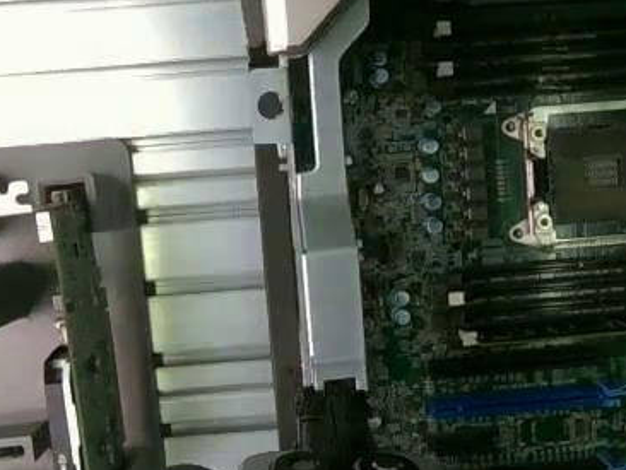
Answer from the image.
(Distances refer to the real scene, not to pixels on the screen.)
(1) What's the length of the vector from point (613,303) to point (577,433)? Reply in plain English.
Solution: I get 0.072 meters.
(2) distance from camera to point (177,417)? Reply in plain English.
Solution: Roughly 0.376 meters from the viewpoint.
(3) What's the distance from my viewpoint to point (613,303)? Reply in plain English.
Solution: Close to 0.360 meters.
